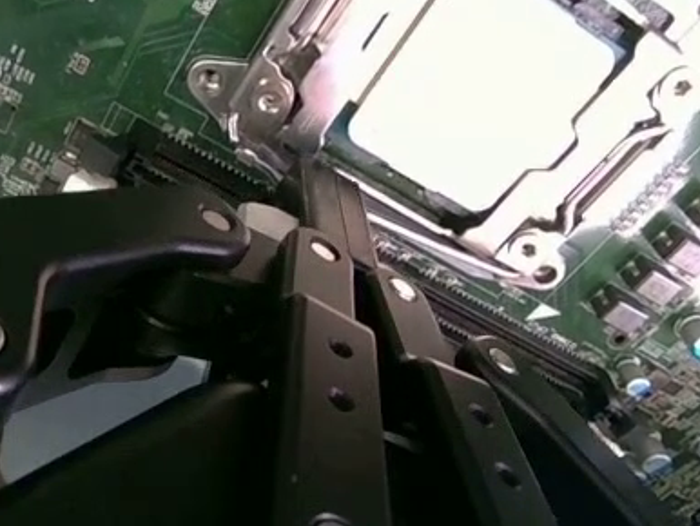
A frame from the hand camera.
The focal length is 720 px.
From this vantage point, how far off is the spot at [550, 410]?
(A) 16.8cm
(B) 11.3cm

(B)

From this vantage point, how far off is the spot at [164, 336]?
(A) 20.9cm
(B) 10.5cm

(B)

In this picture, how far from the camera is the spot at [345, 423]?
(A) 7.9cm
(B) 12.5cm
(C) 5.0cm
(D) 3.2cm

(A)

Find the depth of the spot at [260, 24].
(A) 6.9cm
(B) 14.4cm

(B)

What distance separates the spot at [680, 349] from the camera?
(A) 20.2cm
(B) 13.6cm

(A)

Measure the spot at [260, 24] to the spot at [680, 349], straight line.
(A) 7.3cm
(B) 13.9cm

(B)

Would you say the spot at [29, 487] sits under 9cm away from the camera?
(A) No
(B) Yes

(B)

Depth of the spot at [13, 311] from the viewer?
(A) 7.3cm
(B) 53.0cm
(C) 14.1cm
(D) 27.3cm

(A)

